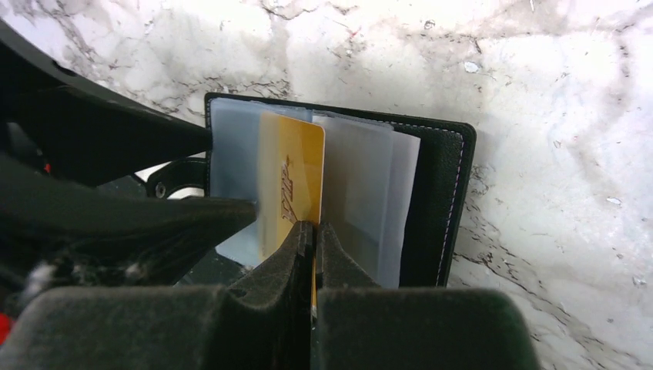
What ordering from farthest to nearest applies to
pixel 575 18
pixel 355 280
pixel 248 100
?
pixel 248 100 → pixel 575 18 → pixel 355 280

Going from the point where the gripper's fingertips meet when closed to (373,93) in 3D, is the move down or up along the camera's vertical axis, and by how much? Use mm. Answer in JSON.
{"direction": "up", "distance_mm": 60}

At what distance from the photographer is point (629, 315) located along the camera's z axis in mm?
113

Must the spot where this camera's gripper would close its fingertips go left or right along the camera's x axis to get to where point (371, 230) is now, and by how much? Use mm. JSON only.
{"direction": "right", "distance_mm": 24}

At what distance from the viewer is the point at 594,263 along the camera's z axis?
0.380ft

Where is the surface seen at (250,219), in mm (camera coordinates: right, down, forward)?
(-41, 17, 177)

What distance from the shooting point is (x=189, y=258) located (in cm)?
15.7

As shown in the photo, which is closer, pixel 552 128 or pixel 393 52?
pixel 552 128

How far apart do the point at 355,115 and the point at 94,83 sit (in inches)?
4.72

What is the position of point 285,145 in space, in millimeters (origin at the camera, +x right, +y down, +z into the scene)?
(-20, -19, 154)

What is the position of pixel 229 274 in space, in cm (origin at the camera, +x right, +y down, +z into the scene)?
(-6.9, 6.1, 23.1)

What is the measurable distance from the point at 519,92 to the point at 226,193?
15.7 cm

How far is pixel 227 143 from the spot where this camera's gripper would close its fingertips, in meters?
0.079

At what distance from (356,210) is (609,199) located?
0.090 metres

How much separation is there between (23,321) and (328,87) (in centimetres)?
14.3

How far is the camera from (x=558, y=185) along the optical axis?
11.7 centimetres

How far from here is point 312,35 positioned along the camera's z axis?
15.7cm

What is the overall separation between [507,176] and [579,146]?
2.4 centimetres

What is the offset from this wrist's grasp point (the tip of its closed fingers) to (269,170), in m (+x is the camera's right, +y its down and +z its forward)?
(-0.024, -0.027, 0.018)

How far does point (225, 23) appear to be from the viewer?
7.26 inches

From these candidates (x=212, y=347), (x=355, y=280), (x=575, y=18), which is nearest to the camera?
(x=212, y=347)

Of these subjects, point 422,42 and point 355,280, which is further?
point 422,42

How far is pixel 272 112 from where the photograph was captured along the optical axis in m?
0.162

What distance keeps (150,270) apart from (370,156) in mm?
104

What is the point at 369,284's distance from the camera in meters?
0.081

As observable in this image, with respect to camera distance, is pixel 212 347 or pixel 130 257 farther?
pixel 130 257

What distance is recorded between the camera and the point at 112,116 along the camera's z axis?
0.152 meters
